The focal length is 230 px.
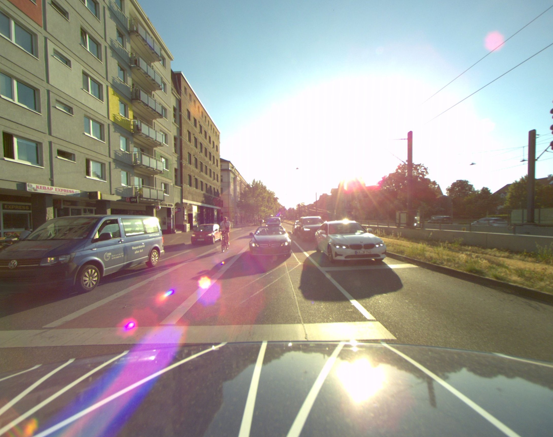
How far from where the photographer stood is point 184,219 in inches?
1171

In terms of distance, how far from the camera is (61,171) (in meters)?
12.7

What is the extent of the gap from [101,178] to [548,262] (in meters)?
22.9

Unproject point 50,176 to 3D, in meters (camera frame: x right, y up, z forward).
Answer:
(-12.45, 2.29, 12.13)

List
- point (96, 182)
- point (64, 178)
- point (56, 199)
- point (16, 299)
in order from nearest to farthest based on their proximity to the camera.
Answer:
point (16, 299)
point (64, 178)
point (56, 199)
point (96, 182)

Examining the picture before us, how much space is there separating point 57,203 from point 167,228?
41.0 ft

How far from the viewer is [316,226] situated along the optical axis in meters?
16.3

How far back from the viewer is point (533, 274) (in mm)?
6353

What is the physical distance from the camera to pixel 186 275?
7.36 metres

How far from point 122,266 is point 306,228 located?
11346mm

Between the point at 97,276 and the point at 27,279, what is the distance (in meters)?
1.34

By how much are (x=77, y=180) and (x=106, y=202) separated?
2.81m

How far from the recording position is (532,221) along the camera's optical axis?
645 inches

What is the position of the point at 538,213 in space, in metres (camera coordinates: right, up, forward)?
(17.07, 0.27, 16.07)

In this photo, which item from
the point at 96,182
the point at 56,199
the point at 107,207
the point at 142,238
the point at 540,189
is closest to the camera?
the point at 142,238

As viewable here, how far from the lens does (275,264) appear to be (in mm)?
8999

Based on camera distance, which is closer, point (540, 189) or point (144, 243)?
point (144, 243)

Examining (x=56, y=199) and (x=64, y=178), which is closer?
(x=64, y=178)

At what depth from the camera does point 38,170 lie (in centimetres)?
1147

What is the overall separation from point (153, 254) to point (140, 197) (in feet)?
47.3

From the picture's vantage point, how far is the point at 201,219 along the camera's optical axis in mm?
38344

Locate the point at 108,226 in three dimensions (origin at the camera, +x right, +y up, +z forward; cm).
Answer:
(-514, -24, 674)

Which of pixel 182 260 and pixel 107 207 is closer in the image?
pixel 182 260
